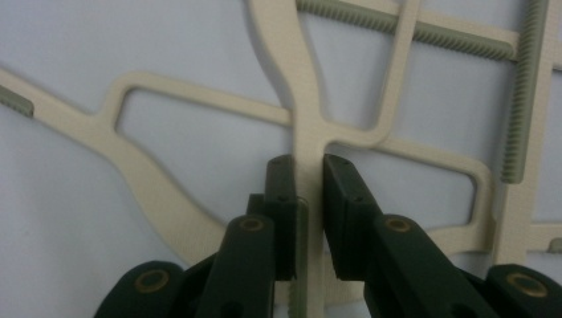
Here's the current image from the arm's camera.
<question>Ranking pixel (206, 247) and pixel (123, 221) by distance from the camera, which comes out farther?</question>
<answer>pixel (123, 221)</answer>
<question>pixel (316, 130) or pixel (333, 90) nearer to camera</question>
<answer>pixel (316, 130)</answer>
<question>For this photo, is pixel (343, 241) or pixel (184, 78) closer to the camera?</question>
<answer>pixel (343, 241)</answer>
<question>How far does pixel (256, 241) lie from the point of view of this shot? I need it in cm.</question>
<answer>approx. 6.1 cm</answer>
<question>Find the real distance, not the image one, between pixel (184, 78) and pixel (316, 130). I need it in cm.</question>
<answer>approx. 5.9 cm</answer>
